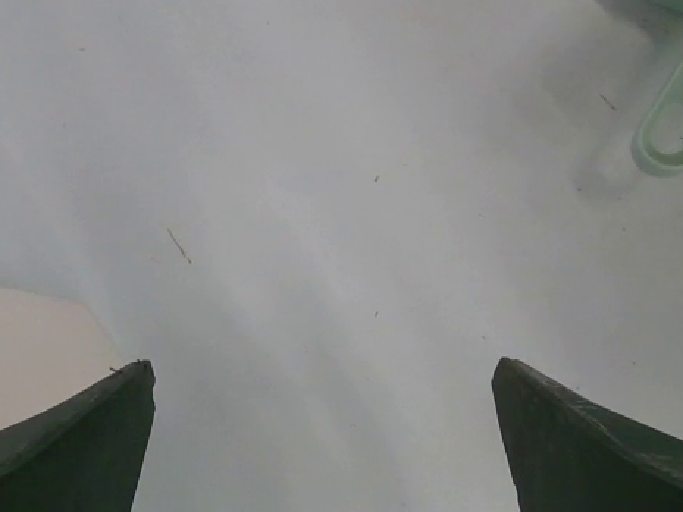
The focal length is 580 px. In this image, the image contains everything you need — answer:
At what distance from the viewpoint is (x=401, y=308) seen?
0.297m

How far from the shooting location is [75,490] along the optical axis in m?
0.097

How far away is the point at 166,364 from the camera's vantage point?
332mm

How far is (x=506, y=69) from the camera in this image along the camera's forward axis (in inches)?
11.51

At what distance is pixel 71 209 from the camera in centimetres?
35.9

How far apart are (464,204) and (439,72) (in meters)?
0.070

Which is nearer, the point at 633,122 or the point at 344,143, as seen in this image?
the point at 633,122

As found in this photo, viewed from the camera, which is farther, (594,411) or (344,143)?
(344,143)

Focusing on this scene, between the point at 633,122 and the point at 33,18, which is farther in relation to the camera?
the point at 33,18

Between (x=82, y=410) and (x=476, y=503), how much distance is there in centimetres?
23.1

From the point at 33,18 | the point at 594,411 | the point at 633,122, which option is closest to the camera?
the point at 594,411

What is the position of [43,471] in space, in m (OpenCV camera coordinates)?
(-0.047, 0.034, 0.086)

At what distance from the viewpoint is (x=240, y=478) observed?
1.028 feet

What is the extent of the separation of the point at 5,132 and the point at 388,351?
0.958 feet

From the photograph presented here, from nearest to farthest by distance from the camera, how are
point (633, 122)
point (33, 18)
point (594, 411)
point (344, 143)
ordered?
point (594, 411) < point (633, 122) < point (344, 143) < point (33, 18)

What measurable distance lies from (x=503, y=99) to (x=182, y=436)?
0.836 feet

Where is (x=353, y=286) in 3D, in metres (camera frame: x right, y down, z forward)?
(0.006, 0.017, 0.305)

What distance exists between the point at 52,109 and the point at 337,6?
0.194 metres

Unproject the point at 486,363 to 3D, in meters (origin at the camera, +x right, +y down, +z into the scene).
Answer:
(0.073, 0.054, 0.283)

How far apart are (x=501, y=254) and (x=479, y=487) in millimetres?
117

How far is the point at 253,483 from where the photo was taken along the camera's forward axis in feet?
1.020

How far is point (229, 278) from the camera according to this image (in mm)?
326

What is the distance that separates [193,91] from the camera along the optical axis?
34.1 cm
